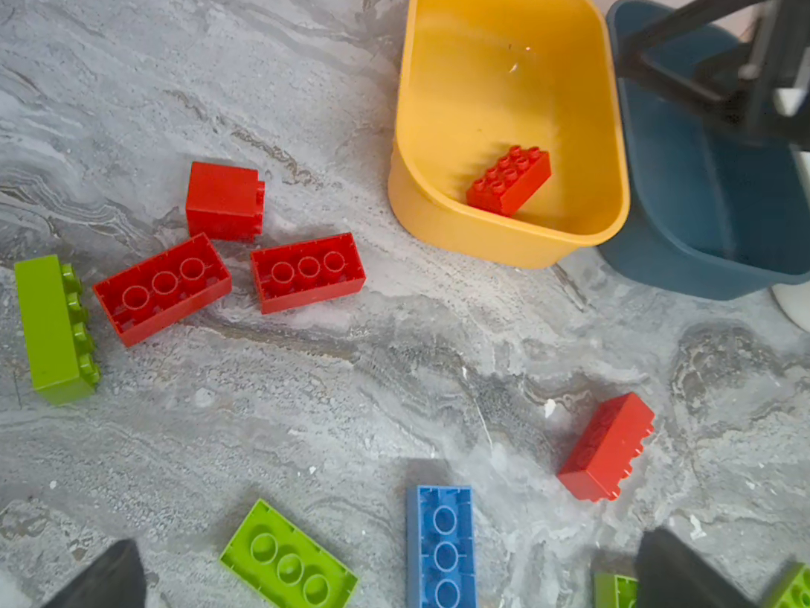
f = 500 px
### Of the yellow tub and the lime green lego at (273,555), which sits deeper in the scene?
The yellow tub.

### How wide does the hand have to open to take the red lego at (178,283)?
Around 3.7 cm.

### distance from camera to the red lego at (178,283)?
Around 27.7 cm.

